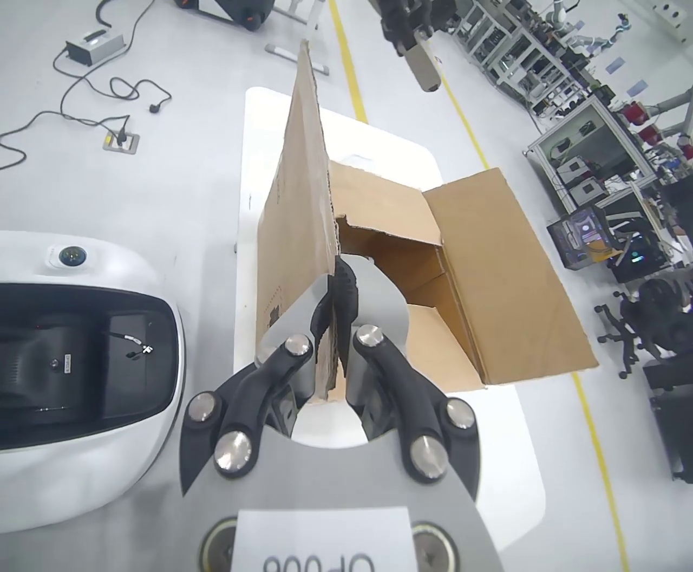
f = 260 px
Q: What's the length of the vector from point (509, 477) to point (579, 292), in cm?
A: Around 272.7 centimetres, point to point.
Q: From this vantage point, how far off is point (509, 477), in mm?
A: Looks like 463 millimetres.
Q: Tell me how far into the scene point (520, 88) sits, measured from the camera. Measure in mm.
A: Roughly 3823 millimetres from the viewpoint.
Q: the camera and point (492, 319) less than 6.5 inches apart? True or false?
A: False
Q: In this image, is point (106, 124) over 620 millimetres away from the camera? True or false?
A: True
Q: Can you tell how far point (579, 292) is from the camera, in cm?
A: Approximately 228.7 centimetres.
